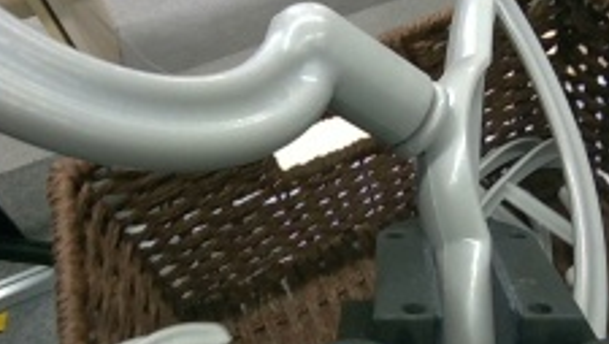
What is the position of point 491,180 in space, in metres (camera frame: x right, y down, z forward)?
(0.103, 0.004, 0.314)

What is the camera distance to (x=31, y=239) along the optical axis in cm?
125.4

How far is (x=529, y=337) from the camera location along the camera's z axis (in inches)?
2.79

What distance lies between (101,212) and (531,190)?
226 millimetres

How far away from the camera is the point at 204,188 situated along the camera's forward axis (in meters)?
0.29

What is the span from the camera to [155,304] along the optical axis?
0.29 meters

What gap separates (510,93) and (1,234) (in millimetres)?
1164

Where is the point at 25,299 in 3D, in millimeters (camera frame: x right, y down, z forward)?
(-563, 266, 1294)

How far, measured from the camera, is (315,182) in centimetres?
30.9

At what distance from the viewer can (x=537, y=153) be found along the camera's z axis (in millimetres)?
316

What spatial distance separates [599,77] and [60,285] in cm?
26.0

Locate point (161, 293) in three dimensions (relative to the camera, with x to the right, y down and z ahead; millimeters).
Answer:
(-71, 62, 309)

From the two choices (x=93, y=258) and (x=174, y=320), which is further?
(x=174, y=320)

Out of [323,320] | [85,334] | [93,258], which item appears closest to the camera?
[85,334]

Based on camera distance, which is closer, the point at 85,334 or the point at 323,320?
the point at 85,334

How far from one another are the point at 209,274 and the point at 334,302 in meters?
0.07

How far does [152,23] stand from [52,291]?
40.24 inches

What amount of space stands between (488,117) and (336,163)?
0.09 metres

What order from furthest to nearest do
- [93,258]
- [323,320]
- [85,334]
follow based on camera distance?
[323,320], [93,258], [85,334]

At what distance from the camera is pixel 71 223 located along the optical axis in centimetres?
24.3

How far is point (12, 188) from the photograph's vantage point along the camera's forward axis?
60.25 inches

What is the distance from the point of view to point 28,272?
4.298 ft
